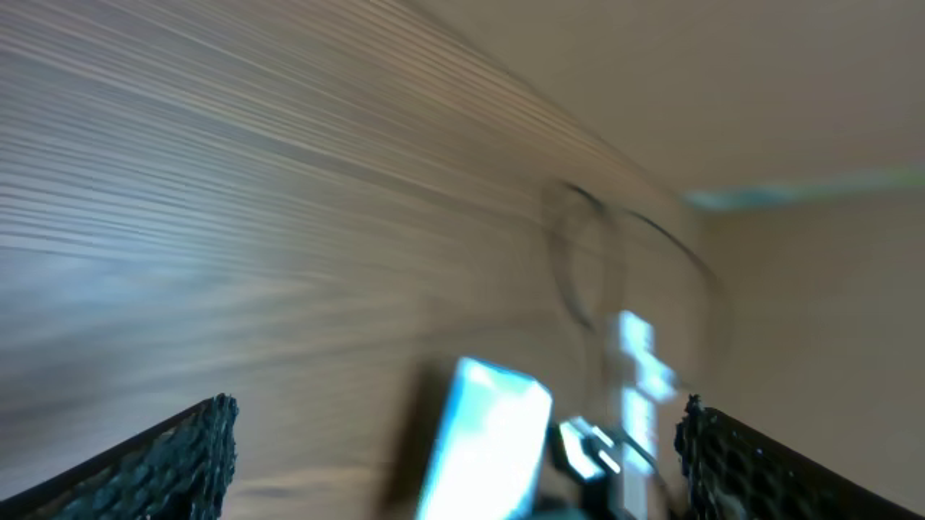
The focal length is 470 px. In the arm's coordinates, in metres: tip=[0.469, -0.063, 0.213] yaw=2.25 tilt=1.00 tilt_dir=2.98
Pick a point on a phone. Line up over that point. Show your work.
Phone: pixel (486, 455)
Spot straight below the gripper: (135, 362)
Error right in the image ~ 0.207 m
Error up in the image ~ -0.073 m
Image right, in the arm's axes = (cos(yaw), sin(yaw)) = (cos(2.25), sin(2.25)) = (-0.628, 0.778)
Image up, in the arm's axes = (-sin(yaw), cos(yaw)) = (-0.778, -0.628)
Move = error right * image right + error up * image up = 0.207 * (-0.628, 0.778) + (-0.073) * (-0.778, -0.628) = (-0.073, 0.207) m
Goal = tip + move = (0.469, -0.063) + (-0.073, 0.207) = (0.396, 0.144) m
Distance to move = sqrt((-0.073)**2 + 0.207**2) = 0.219 m
Lined up before moving (within 0.02 m)? 0.219 >= 0.02, so no
